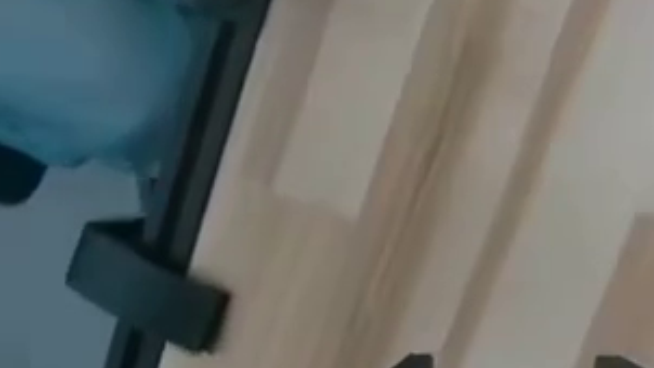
> What depth would a depth sensor at the camera report for point <174, 278>, in m? Just the number.
0.263
> Depth estimate for point <559, 308>, please. (in m) Just the number.
0.226
> Camera-to-point <260, 317> range, in m? Just the number.
0.261
> How much distance separates the camera from point <247, 115>, in m? Just the number.
0.262
> Which of point <501, 202> and point <139, 362> is the camera farther from?
point <139, 362>
> What is the depth value of point <481, 340>, in m? Just the number.
0.234
> Estimate, in the real 3D scene, the distance from point <174, 278> to point <247, 115>. (in m) Just the number.
0.064
